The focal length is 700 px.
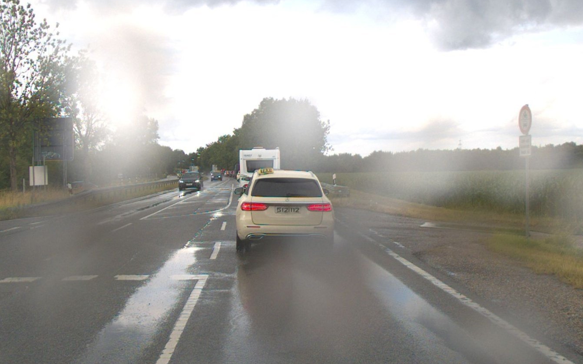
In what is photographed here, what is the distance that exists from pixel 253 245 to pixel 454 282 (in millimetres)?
3827

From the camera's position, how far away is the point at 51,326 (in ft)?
22.6

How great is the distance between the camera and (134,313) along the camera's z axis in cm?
759

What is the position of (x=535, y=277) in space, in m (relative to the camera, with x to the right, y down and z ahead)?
(3.72, 1.39, 10.90)

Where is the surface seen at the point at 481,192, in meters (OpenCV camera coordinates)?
(8.75, 0.46, 32.77)

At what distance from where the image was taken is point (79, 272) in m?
10.5

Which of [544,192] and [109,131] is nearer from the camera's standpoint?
[544,192]

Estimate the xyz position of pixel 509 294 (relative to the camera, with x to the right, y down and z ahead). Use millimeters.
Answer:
(2764, 1363, 9054)

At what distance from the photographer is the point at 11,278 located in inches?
395

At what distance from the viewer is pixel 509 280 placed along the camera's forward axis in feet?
34.2

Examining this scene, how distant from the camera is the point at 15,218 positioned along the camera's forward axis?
26023mm

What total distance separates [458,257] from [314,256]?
8.75 ft

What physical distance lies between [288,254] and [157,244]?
11.0 ft

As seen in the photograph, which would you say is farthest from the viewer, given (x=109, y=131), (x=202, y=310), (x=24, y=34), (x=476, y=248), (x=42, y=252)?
(x=109, y=131)

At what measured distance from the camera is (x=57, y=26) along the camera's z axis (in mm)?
41537

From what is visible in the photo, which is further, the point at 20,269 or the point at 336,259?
the point at 336,259

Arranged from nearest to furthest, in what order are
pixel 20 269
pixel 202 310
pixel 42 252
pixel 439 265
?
pixel 202 310
pixel 20 269
pixel 439 265
pixel 42 252

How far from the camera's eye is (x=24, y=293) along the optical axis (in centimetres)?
885

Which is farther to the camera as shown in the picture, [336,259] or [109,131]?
[109,131]

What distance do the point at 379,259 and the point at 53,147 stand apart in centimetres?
3799

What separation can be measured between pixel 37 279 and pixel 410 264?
5759 millimetres

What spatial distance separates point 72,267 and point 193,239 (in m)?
4.41

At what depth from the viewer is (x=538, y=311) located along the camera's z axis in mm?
8127
